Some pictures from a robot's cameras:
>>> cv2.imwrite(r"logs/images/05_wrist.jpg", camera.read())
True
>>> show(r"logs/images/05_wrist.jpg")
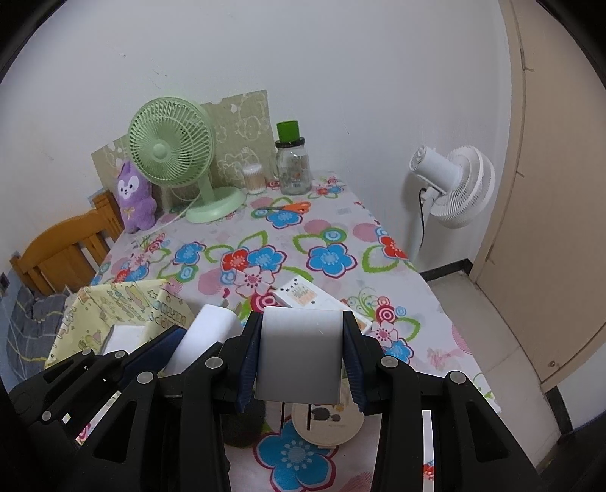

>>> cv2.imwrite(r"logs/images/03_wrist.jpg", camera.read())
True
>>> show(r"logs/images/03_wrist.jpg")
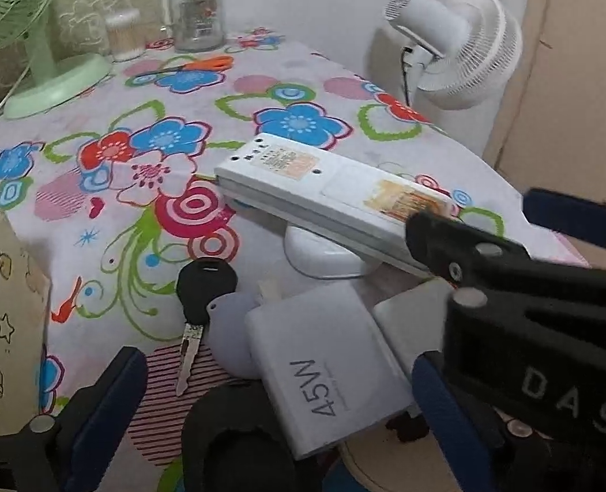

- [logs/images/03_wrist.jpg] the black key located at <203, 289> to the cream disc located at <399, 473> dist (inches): 5.0
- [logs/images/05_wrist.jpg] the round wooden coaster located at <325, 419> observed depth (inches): 7.5
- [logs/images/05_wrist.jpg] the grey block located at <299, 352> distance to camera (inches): 3.9
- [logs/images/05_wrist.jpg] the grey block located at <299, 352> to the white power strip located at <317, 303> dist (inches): 6.6
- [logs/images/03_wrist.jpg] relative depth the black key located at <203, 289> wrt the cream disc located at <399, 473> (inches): 2.3
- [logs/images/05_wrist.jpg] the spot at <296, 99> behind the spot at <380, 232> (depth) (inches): 4.7
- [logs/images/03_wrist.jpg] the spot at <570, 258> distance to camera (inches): 8.0
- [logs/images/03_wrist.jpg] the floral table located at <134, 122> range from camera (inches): 11.6
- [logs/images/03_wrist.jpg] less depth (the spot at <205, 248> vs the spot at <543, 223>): spot at <543, 223>
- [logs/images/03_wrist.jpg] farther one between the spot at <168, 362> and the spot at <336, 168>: spot at <336, 168>
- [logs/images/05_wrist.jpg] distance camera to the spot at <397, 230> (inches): 35.7
